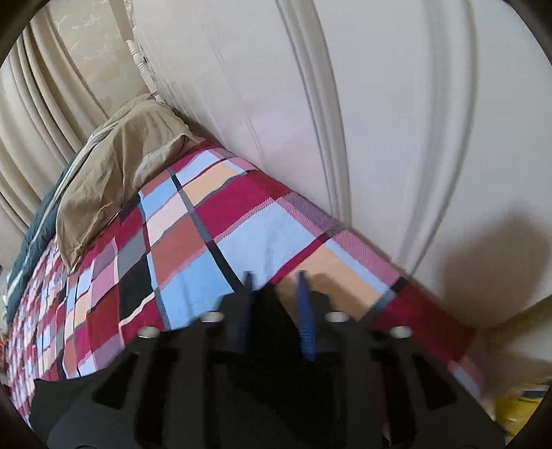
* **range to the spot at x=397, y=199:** 0.11 meters.
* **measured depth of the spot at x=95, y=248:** 0.28 meters.
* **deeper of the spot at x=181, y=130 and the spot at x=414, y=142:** The spot at x=181, y=130.
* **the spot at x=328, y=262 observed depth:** 0.14 meters.
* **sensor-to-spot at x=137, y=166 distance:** 0.30 meters.
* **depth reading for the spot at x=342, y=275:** 0.13 meters.
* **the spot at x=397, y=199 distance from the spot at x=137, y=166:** 0.37 meters.
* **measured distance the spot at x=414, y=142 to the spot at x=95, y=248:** 0.45 meters.
